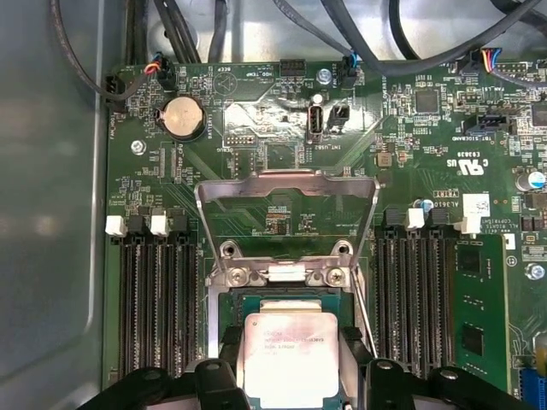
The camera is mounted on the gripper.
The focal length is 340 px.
The spot at pixel x=109, y=16 and the spot at pixel x=203, y=376: which of them is farther from the lens? -> The spot at pixel x=109, y=16
Camera distance of the spot at pixel x=360, y=361? No need to be exact. -> Roughly 119mm
Can you tell me whether the spot at pixel x=86, y=90 or the spot at pixel x=349, y=354 is closer to the camera? -> The spot at pixel x=349, y=354
If I'm looking through this camera, how far away is the spot at pixel x=153, y=129? No need to be exact. -> Roughly 172mm
Can you measure the spot at pixel x=349, y=354 to the spot at pixel x=109, y=16? No need to be exact. -> Roughly 201mm
Estimate the true distance between the spot at pixel x=203, y=376 and the spot at pixel x=197, y=318. No need to be exact. -> Roughly 65mm
